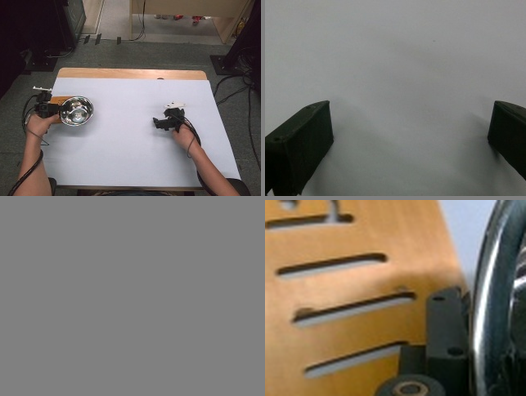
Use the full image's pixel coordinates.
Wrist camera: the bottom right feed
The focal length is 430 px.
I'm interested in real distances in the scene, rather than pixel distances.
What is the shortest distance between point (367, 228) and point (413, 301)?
0.028 m

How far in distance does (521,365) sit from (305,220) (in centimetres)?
8.7

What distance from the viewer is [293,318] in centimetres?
12.6

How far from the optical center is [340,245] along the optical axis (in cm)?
13.8

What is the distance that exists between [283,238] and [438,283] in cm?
5.3

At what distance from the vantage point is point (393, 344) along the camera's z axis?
137 mm

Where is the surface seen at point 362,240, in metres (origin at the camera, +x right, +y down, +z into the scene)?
(-0.011, -0.019, 0.142)

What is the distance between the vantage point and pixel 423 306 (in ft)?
0.471

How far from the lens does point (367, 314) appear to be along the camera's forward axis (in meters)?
0.135

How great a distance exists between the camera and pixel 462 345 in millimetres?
83

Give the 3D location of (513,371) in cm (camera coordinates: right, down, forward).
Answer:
(2.2, 1.4, 7.8)

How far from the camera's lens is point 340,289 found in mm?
134

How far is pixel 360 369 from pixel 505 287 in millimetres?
62

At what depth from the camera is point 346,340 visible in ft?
0.427

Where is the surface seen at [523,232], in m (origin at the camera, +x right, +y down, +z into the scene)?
(0.027, -0.014, 0.086)

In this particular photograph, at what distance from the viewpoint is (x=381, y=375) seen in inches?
5.18
